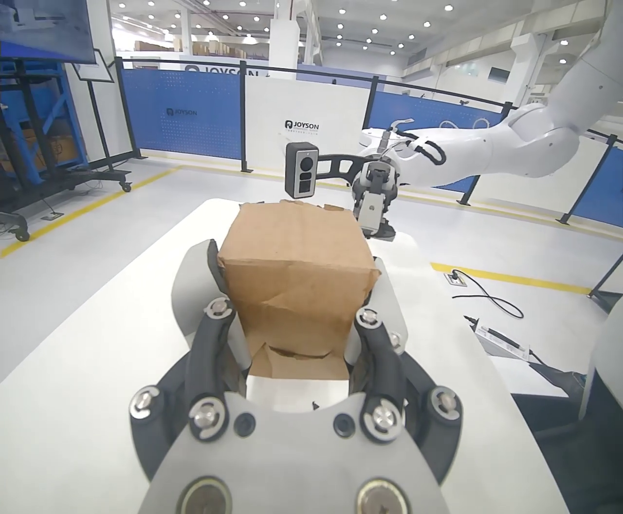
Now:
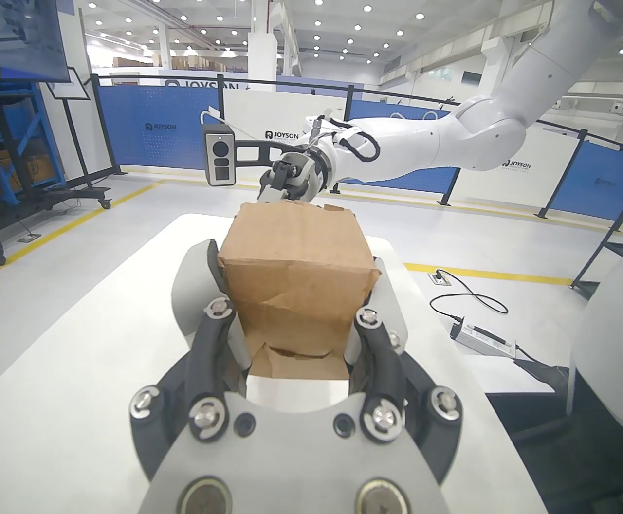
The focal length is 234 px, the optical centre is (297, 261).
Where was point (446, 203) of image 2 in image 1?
[466, 203]
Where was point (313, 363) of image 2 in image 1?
moved
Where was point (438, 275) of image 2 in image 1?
[454, 276]
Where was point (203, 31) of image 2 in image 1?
[225, 16]
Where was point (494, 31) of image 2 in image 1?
[525, 27]
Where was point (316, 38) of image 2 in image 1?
[340, 26]
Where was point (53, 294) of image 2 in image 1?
[75, 272]
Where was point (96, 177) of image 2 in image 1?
[117, 160]
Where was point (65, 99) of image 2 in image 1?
[90, 81]
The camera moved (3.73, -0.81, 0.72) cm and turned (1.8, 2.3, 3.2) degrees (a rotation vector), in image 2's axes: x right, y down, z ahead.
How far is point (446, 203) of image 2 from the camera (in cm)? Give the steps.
In image 1: (466, 203)
Lens distortion: small
Without the rotation = (466, 203) rotated by (-1.8, -2.3, -3.2) degrees = (448, 203)
Parallax in x = 448 - 446 = 2 px, too small to triangulate
Estimated depth ≈ 308.3 cm
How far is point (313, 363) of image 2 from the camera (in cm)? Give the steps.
In image 1: it moved, so can't triangulate
Estimated depth ≈ 12.3 cm
